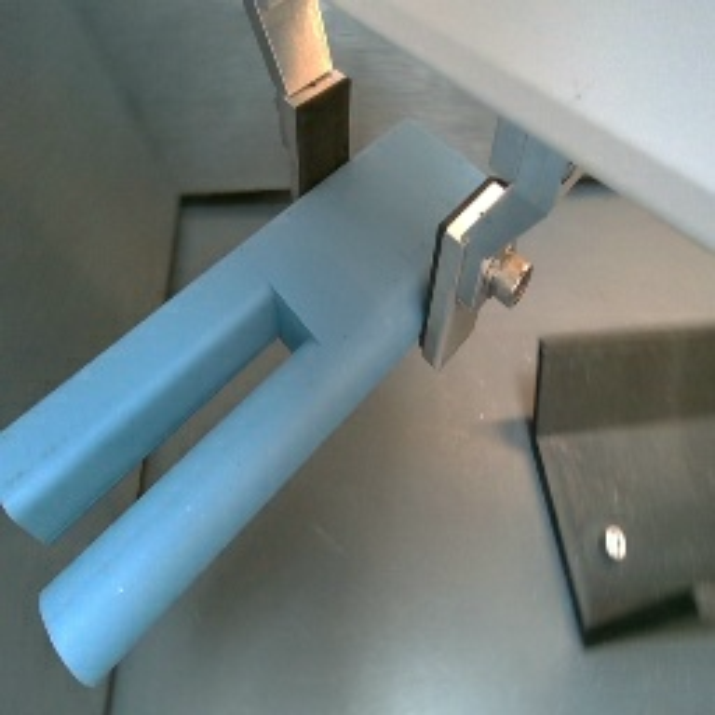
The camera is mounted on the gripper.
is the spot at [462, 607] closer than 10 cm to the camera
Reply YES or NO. NO
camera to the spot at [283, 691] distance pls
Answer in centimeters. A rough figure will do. 19 cm
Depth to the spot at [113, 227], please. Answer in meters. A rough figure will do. 0.25 m
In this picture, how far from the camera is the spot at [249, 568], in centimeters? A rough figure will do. 21 cm
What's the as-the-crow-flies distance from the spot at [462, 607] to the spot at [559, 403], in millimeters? 94 mm
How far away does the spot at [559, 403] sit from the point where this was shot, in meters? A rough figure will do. 0.23 m
